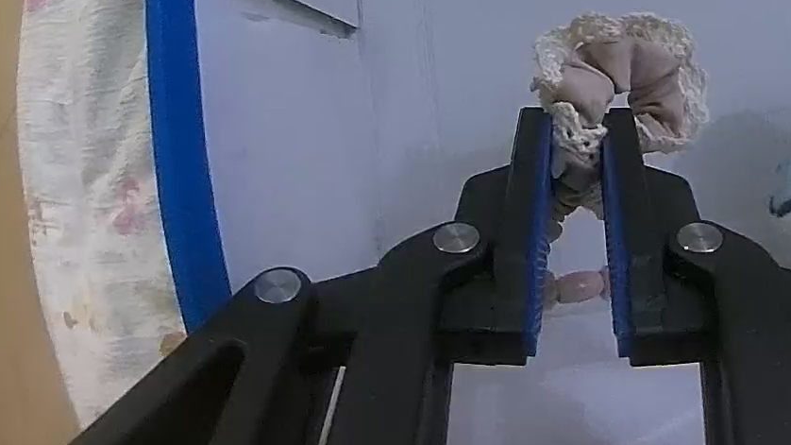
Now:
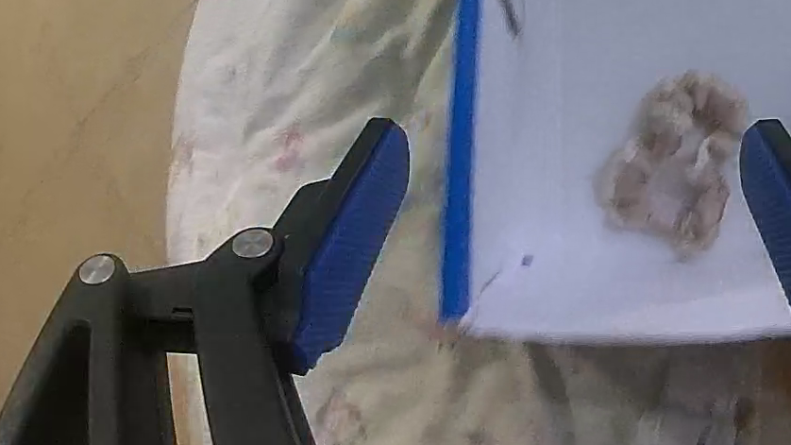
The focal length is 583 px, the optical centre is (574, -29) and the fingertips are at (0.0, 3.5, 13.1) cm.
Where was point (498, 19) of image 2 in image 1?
[281, 22]
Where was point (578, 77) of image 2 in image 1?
[446, 80]
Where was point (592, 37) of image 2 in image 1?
[460, 20]
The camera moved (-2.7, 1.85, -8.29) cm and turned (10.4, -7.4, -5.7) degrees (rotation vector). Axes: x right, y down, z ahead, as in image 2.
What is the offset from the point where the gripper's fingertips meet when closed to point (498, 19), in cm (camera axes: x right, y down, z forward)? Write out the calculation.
Match in image 1: (281, 22)
Lens distortion: too large to triangulate
Estimated depth ≈ 20.6 cm
Right of the camera = (x - centre x) × depth / focal length = (498 - 574) × 20.6 / 583 = -2.7 cm
Down from the camera = (y - centre y) × depth / focal length = (19 - (-29)) × 20.6 / 583 = 1.7 cm
From the fingertips = (right, down, depth) - fingertips = (-2.7, 1.7, 20.6) - (0.0, 3.5, 13.1) = (-2.7, -1.8, 7.5) cm
Is that point where the fingertips would close? no
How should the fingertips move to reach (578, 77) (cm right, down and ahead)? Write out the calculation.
Match in image 1: (446, 80)
Lens distortion: small
With the camera's turn undone = (446, 80) rotated by (-10.4, 7.4, 5.7) degrees = (503, 181)
Disparity in y = 181 - 77 = 104 px
Pixels from centre = 181 - (-29) = 210 px
Depth = (focal length × move down - pixels from centre × move ahead) / disparity = (583 × 1.85 - 210 × (-8.29)) / 104 = (1078.55 - (-1740.9)) / 104 = 2819.45 / 104 = 27.1 cm
Right of the camera = (x - centre x) × depth / focal length = (578 - 574) × 27.1 / 583 = 0.2 cm
Down from the camera = (y - centre y) × depth / focal length = (77 - (-29)) × 27.1 / 583 = 4.9 cm
From the fingertips = (right, down, depth) - fingertips = (0.2, 4.9, 27.1) - (0.0, 3.5, 13.1) = (0.2, 1.4, 14.0) cm
Is that point where the fingertips would close? no
